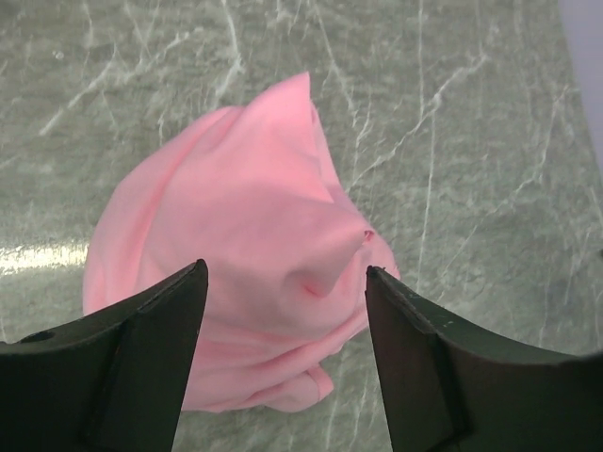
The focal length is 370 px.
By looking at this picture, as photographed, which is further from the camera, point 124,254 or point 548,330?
point 548,330

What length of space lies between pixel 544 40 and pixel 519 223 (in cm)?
35.2

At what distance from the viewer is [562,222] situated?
0.549 metres

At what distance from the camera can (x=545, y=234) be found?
20.60 inches

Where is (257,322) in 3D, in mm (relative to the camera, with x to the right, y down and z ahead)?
(-28, 63, 246)

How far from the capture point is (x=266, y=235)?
0.232 meters

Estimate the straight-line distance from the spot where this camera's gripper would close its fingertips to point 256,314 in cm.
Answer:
10.1

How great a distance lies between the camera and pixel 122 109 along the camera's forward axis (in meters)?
0.295

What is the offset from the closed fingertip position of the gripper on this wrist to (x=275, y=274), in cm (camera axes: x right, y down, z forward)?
(-0.9, 1.0, 7.1)

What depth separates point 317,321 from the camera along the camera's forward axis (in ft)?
0.876

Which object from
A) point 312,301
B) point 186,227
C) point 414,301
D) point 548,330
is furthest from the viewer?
point 548,330

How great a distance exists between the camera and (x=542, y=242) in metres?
0.517

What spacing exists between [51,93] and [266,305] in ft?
0.744

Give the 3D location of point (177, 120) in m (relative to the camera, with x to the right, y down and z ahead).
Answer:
(-0.105, -0.093, 0.314)

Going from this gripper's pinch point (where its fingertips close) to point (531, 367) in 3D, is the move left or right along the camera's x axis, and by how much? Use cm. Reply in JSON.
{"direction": "right", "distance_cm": 3.4}

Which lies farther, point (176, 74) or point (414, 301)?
point (176, 74)

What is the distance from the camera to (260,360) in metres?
0.266

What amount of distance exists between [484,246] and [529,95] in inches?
11.21

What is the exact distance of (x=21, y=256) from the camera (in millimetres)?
249

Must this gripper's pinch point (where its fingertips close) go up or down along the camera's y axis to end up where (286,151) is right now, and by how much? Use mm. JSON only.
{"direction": "up", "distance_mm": 77}

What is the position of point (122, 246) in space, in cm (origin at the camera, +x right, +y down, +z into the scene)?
(-12.1, 1.2, 25.0)

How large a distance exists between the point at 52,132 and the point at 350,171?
264 mm

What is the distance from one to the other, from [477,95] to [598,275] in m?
0.344

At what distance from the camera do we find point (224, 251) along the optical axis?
0.227m

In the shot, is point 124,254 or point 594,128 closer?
point 124,254

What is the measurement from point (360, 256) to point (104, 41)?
10.86 inches

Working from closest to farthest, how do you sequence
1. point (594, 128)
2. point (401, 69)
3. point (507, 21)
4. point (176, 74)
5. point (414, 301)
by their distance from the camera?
point (414, 301) → point (176, 74) → point (401, 69) → point (507, 21) → point (594, 128)
